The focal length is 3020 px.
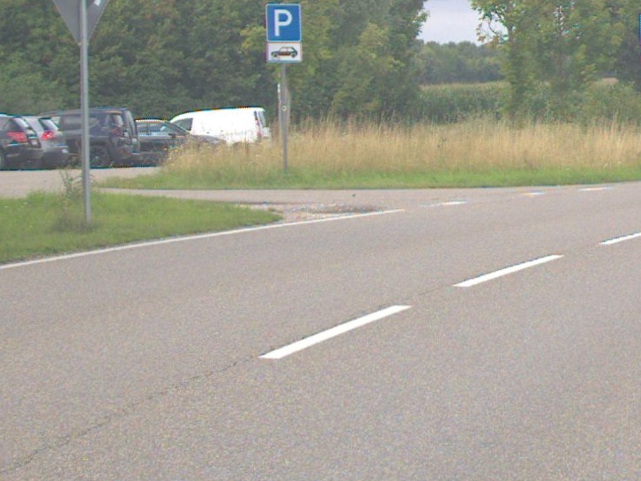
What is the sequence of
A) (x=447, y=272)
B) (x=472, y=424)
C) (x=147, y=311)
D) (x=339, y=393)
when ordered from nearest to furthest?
(x=472, y=424), (x=339, y=393), (x=147, y=311), (x=447, y=272)

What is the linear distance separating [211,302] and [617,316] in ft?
8.96

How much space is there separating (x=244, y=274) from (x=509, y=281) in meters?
2.03

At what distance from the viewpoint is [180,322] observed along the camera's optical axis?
729 inches

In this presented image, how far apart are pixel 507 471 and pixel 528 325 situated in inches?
280

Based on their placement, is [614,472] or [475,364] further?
[475,364]

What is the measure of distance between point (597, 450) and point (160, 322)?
6387mm

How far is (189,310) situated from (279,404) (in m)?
5.21

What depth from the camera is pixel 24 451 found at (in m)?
12.3

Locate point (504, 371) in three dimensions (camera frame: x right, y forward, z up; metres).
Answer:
(0.97, 15.99, -0.69)

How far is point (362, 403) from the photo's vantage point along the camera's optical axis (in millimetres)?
14393

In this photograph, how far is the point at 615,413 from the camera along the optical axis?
1396 centimetres

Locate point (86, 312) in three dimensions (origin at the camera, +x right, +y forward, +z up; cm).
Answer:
(-149, 1937, -46)

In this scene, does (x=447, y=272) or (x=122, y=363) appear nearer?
(x=122, y=363)

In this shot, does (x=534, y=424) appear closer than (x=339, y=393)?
Yes

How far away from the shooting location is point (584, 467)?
12.1 meters

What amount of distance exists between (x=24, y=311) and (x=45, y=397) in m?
4.77

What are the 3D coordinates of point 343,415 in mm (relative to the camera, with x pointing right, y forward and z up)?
(105, 13925, -794)

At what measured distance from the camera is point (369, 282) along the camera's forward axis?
22445 mm

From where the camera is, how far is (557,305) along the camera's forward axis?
20429 millimetres

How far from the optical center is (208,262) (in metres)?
24.3

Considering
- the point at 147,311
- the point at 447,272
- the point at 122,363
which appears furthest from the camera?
the point at 447,272

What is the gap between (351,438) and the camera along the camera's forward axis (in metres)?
13.1
